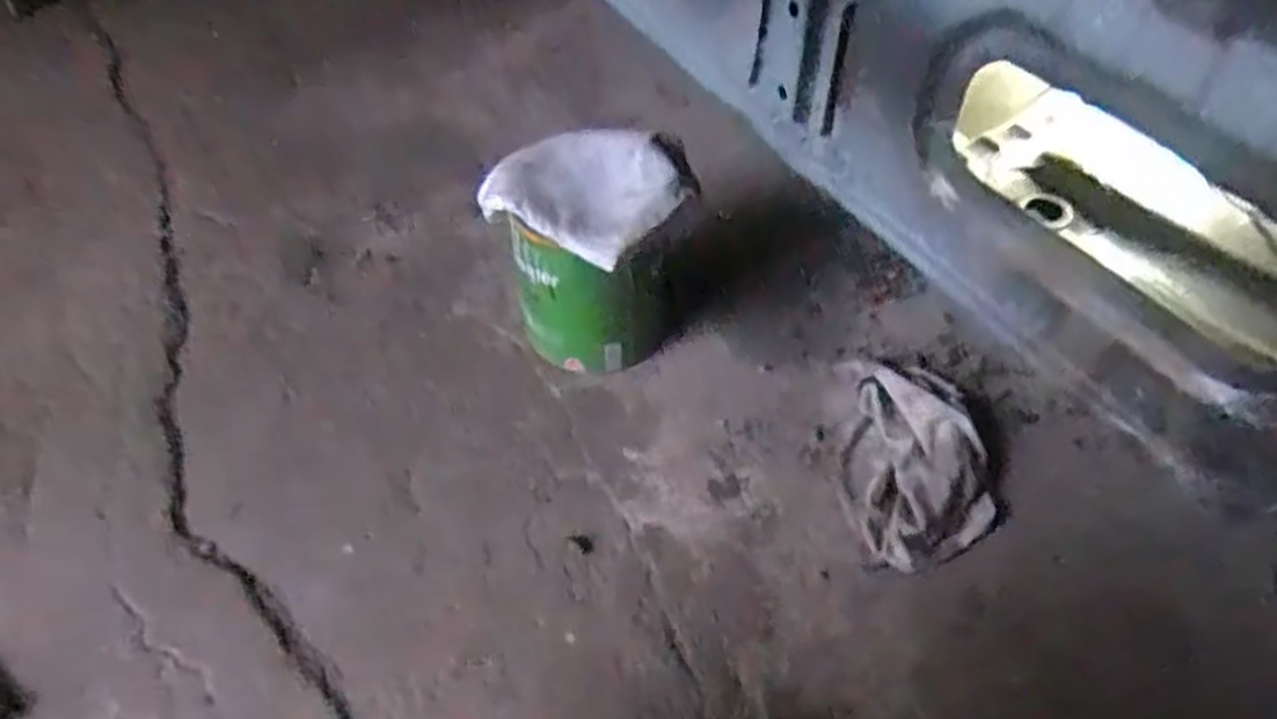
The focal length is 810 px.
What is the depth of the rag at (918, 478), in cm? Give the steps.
Endpoints: (913, 363), (913, 572)
Real size ≈ 20.8 cm
Size in pixels = 572 − 363 = 209 px
Distance from the camera = focal length × real size ÷ size in pixels = 810 × 20.8 ÷ 209 = 80.6 cm
